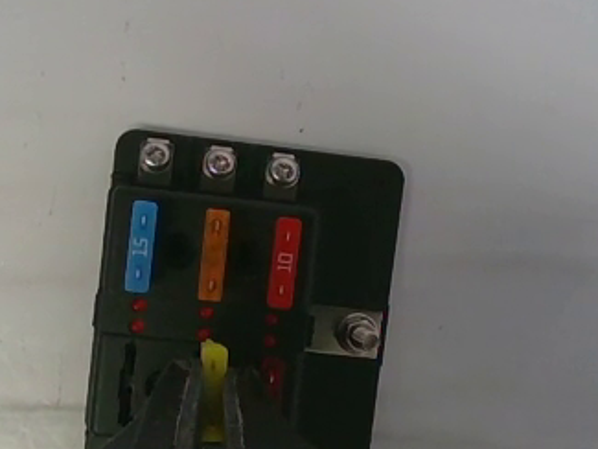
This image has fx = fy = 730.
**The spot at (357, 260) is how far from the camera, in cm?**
approximately 17.9 centimetres

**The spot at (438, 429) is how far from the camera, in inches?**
approximately 7.4 inches

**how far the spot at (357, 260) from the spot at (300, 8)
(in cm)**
approximately 6.3 centimetres

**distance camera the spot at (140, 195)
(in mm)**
approximately 164 millimetres

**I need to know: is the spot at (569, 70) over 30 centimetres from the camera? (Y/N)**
N

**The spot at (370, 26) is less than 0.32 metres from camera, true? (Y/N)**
Y

